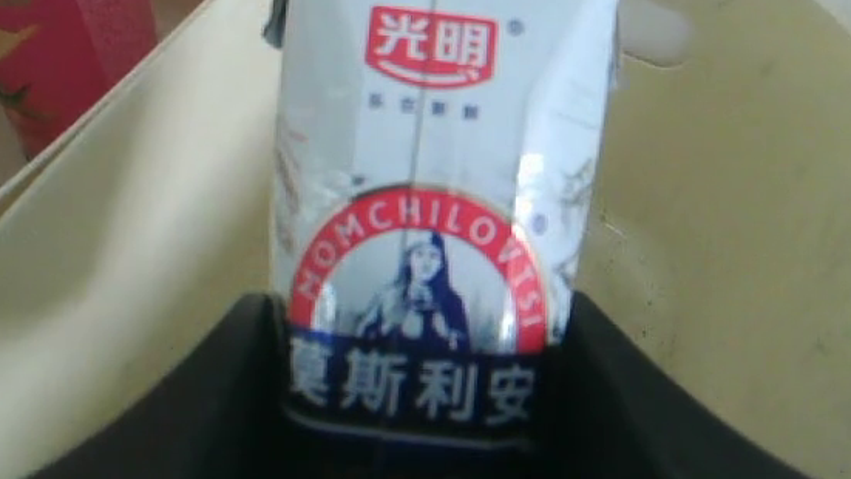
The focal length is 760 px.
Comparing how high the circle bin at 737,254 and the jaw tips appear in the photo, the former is higher.
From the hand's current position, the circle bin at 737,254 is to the right.
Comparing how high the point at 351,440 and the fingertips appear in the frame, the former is lower.
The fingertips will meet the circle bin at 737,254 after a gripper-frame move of 11.1 cm to the right, 5.5 cm down and 12.9 cm forward.
